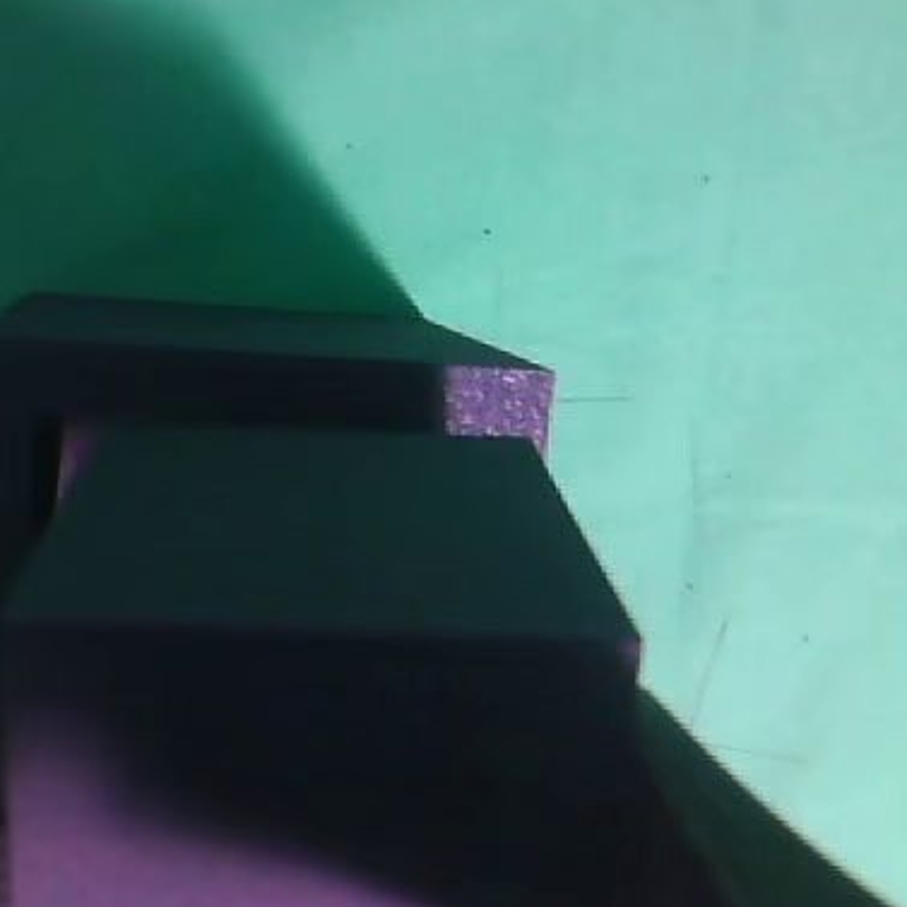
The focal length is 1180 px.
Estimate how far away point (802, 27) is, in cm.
26.2
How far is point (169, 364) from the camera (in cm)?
17.3
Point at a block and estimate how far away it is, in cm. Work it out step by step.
Position in the image: (316, 665)
Opposite edges: (6, 740), (629, 740)
Size in the image = 629 - 6 = 623 px
Real size ~ 5.3 cm
Distance from the camera = focal length * real size / size in the image = 1180 * 5.3 / 623 = 10.0 cm
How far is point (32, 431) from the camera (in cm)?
17.3
